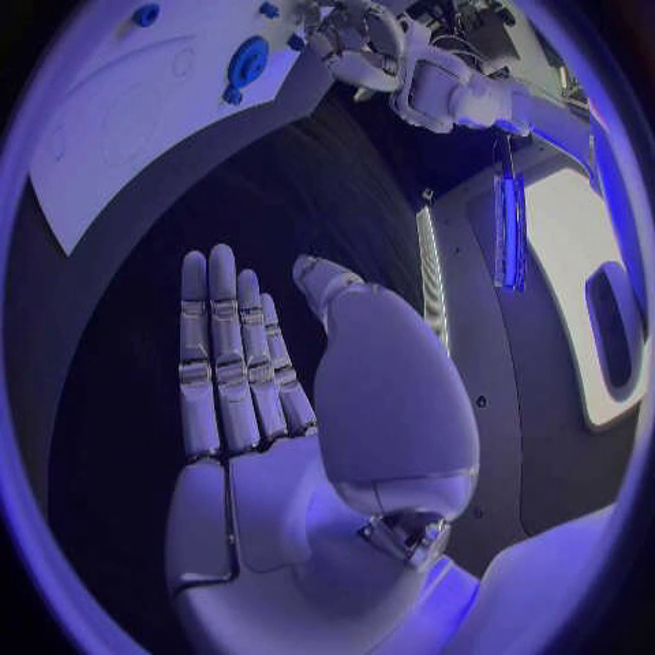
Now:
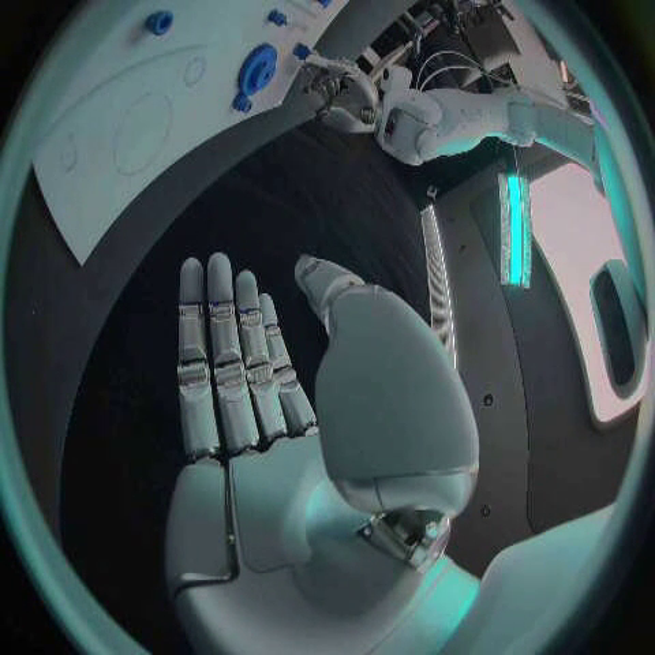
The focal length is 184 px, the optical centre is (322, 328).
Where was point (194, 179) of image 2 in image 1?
[185, 171]
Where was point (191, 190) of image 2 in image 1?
[182, 182]
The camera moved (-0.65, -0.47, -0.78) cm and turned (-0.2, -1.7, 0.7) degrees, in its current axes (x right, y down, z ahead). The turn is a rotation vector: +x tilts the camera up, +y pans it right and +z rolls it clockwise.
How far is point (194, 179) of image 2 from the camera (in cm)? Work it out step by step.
Same point in image 1: (185, 171)
Lens distortion: too large to triangulate
Depth ≈ 20.0 cm
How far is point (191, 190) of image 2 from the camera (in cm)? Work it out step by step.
Same point in image 1: (182, 182)
Lens distortion: too large to triangulate
Depth ≈ 21.2 cm
